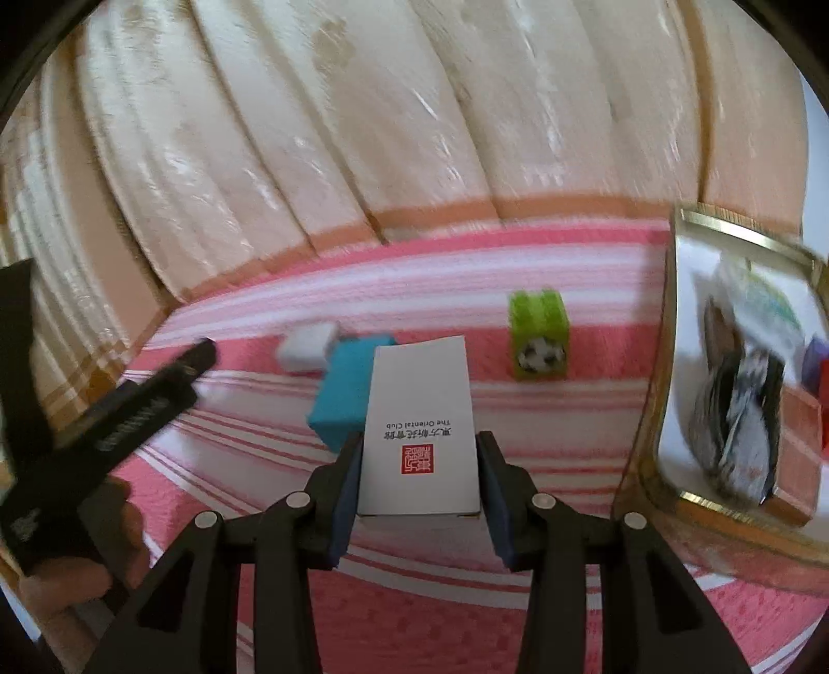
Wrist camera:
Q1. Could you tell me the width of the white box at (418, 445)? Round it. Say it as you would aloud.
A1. Four centimetres

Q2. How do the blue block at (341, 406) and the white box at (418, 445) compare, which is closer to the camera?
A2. The white box

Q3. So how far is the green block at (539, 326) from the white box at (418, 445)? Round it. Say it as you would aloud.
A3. Nine centimetres

